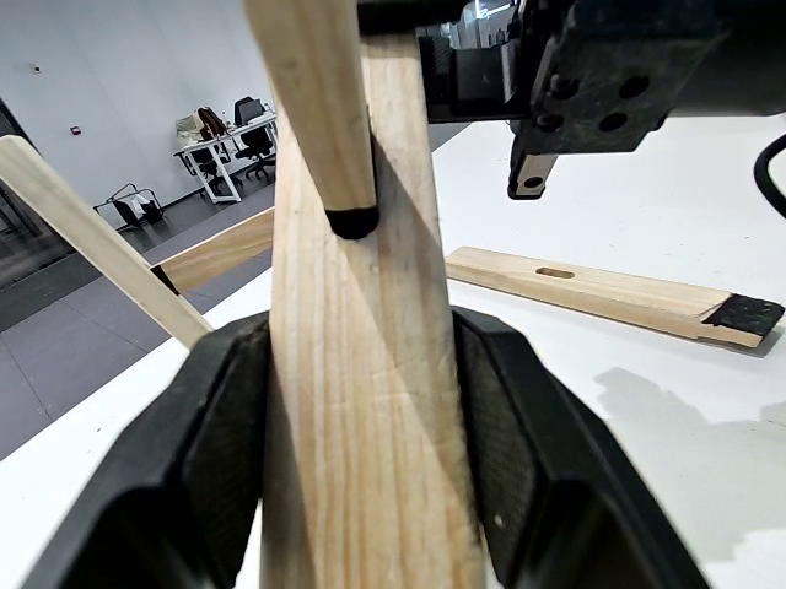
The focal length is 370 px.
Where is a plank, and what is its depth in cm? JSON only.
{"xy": [156, 297], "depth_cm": 24.2}
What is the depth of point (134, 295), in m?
0.238
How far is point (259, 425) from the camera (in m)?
0.075
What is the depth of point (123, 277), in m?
0.232
